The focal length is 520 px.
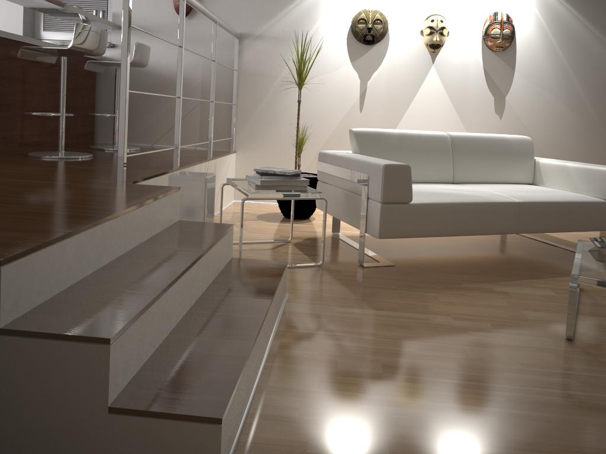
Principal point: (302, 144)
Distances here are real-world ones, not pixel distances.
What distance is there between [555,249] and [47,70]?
12.6ft

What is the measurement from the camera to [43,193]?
1.96m

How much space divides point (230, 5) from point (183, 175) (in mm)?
2462

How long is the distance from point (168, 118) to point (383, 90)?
1929 millimetres

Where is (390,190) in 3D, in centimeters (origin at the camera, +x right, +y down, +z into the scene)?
(45, 24, 265)

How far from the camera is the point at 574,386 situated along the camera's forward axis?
1618 millimetres

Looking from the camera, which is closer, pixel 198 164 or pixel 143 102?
pixel 198 164

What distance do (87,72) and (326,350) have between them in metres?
3.58

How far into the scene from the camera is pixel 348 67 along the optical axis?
4500 mm

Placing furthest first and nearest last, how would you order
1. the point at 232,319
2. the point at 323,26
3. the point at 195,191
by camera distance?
the point at 323,26
the point at 195,191
the point at 232,319

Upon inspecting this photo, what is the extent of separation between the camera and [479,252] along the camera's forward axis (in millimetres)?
3265

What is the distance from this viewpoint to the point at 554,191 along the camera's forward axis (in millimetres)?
3337

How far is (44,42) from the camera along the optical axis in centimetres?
378

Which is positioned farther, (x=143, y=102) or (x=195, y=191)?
(x=143, y=102)

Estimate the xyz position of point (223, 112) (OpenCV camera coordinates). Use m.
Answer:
(-0.71, -0.28, 4.62)

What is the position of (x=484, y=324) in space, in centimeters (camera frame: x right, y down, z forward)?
(73, 73, 208)

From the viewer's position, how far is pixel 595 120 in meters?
4.35

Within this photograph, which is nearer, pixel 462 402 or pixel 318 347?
pixel 462 402

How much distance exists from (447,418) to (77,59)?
155 inches

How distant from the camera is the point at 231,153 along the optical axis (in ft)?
14.7

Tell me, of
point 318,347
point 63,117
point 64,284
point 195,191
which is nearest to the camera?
point 64,284

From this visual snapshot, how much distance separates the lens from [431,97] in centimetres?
445

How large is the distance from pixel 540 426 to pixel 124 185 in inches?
69.2
